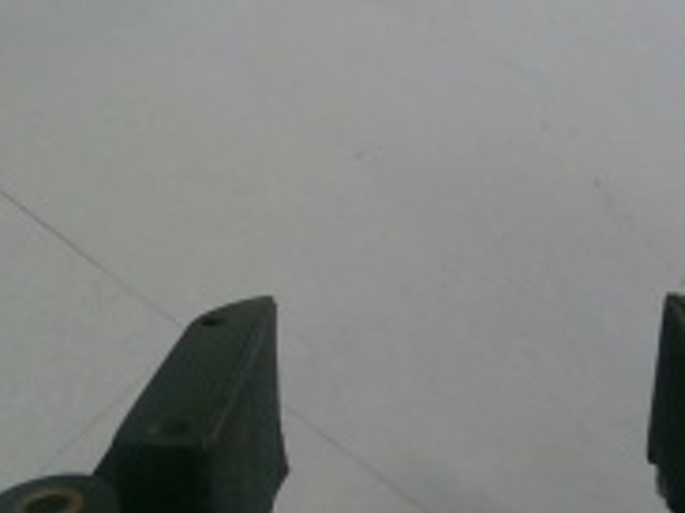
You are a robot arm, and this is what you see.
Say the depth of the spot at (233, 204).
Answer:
0.190 m
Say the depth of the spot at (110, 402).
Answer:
0.160 m
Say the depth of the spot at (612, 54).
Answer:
0.215 m
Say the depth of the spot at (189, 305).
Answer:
0.173 m
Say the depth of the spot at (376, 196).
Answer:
0.189 m
